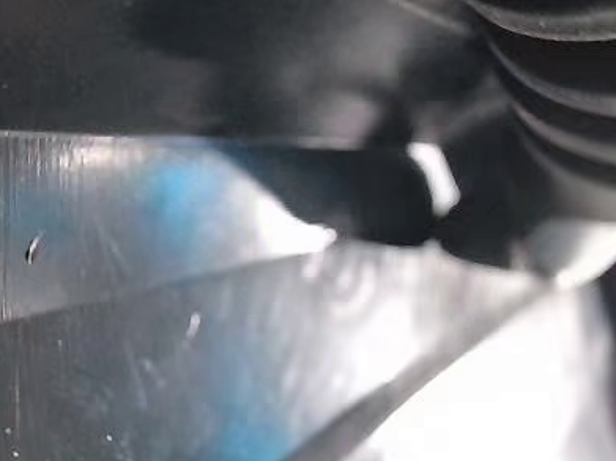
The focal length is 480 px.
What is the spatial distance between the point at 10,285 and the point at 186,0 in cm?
5.3

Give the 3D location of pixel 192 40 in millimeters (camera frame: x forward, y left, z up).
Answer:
(76, 18, 29)

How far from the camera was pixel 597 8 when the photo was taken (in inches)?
1.89

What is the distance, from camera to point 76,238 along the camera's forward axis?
84 millimetres

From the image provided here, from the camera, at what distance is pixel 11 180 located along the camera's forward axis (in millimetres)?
80

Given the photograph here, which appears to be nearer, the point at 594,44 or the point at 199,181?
the point at 594,44

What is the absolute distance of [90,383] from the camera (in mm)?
79

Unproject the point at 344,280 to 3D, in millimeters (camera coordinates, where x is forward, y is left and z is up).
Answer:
(122, -9, -13)

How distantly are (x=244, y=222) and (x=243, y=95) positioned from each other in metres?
0.027

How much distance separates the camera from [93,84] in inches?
3.07

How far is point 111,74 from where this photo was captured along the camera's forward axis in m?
0.077

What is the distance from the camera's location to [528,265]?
0.122m

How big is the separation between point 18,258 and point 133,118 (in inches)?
1.30

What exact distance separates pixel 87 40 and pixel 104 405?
5.9cm

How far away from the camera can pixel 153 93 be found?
8.5cm

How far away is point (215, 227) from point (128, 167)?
0.021m

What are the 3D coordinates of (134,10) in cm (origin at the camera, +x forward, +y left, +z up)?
(6.7, 2.4, 2.9)

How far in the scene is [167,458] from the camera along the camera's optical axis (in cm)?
8.4
